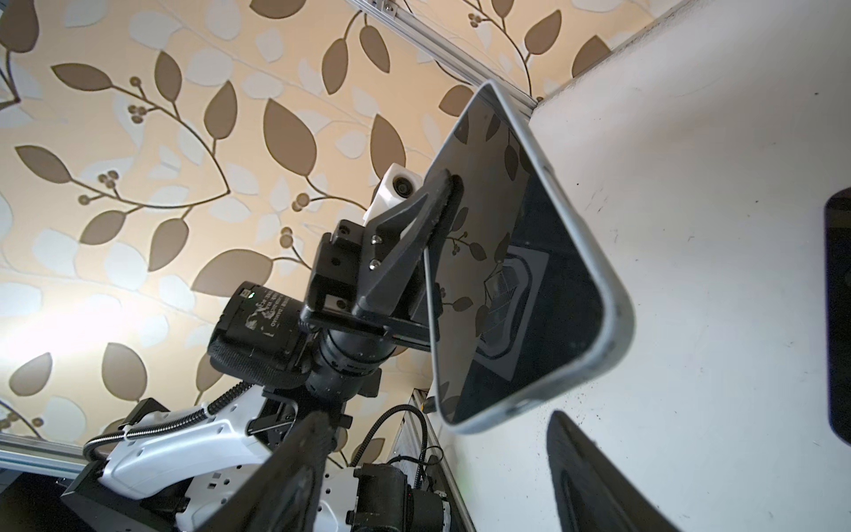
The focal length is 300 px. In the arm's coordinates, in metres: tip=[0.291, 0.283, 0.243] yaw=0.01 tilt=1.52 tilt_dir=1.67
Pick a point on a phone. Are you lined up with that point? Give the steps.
Phone: at (533, 322)
Spot straight below the gripper: (453, 435)
Error right in the picture ≈ 0.044 m
Error up in the picture ≈ 0.009 m
Picture right, in the arm's axes = (cos(yaw), sin(yaw)) = (cos(0.01), sin(0.01)) = (1.000, 0.010)
Picture up, in the arm's axes = (-sin(yaw), cos(yaw)) = (-0.010, 1.000)
Move = error right · picture right + error up · picture up = 0.044 · (1.000, 0.010) + 0.009 · (-0.010, 1.000) = (0.044, 0.009) m
Target = tip + move = (0.291, 0.283) + (0.044, 0.009) = (0.335, 0.292) m
Length of the move = √(0.044² + 0.009²) = 0.045 m
Lined up (within 0.02 m)? 0.045 ≥ 0.02, so no
